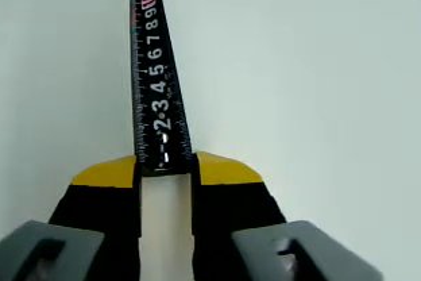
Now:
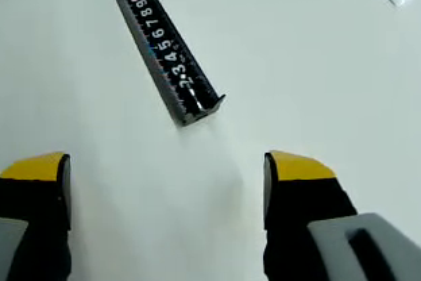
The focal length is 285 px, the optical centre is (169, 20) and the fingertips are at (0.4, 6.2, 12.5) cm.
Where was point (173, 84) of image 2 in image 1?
[145, 122]
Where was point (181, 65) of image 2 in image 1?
[165, 101]
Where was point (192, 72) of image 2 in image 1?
[174, 113]
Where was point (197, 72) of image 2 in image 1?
[180, 115]
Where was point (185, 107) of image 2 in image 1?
[148, 154]
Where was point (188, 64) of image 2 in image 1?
[173, 101]
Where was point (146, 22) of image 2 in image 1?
[147, 37]
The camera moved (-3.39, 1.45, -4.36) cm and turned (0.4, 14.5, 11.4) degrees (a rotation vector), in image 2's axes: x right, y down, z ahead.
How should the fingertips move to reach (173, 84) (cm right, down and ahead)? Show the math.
Match in image 1: (145, 122)
Lens distortion: small
Corrected for the turn = (145, 122) rotated by (-0.4, -14.5, -11.4) degrees = (92, 139)
Shift in x = 92 - 173 = -81 px
Pixels from centre = 92 - 169 = -77 px
Depth = (focal length · move right - pixels from centre · move ahead) / shift = (285 · (-3.39) - (-77) · (-4.36)) / (-81) = (-966.15 - 335.72) / (-81) = -1301.87 / (-81) = 16.1 cm
Right of the camera = (x - centre x) · depth / focal length = (173 - 169) · 16.1 / 285 = 0.2 cm
Down from the camera = (y - centre y) · depth / focal length = (84 - 20) · 16.1 / 285 = 3.6 cm
Offset = (right, down, depth) - fingertips = (0.2, 3.6, 16.1) - (0.4, 6.2, 12.5) = (-0.2, -2.6, 3.6) cm
Would the fingertips close on that exact spot? no
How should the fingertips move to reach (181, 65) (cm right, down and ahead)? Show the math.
Match in image 1: (165, 101)
Lens distortion: small
Corrected for the turn = (165, 101) rotated by (-0.4, -14.5, -11.4) degrees = (109, 112)
Shift in x = 109 - 181 = -72 px
Pixels from centre = 109 - 169 = -60 px
Depth = (focal length · move right - pixels from centre · move ahead) / shift = (285 · (-3.39) - (-60) · (-4.36)) / (-72) = (-966.15 - 261.6) / (-72) = -1227.75 / (-72) = 17.1 cm
Right of the camera = (x - centre x) · depth / focal length = (181 - 169) · 17.1 / 285 = 0.7 cm
Down from the camera = (y - centre y) · depth / focal length = (65 - 20) · 17.1 / 285 = 2.7 cm
Offset = (right, down, depth) - fingertips = (0.7, 2.7, 17.1) - (0.4, 6.2, 12.5) = (0.3, -3.5, 4.6) cm
Would the fingertips close on that exact spot? no
